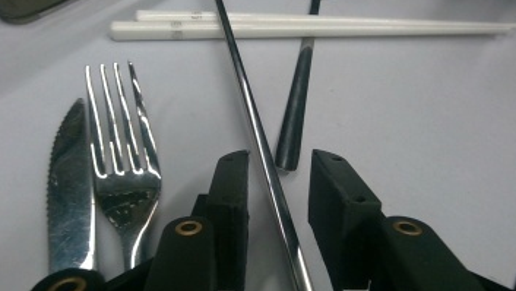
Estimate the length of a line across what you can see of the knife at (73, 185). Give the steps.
Actual size ≈ 1.6 cm
Opposite edges: (47, 185), (92, 185)
Size in pixels = 92 - 47 = 45 px
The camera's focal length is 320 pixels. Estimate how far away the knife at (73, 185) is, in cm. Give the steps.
Depth = focal length · actual size / size in pixels = 320 · 1.6 / 45 = 11.4 cm
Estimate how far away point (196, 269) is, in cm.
5.8
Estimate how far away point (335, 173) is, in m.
0.09
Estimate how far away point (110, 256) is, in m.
0.11
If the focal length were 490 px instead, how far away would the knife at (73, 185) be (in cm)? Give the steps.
Depth = focal length · actual size / size in pixels = 490 · 1.6 / 45 = 17.4 cm
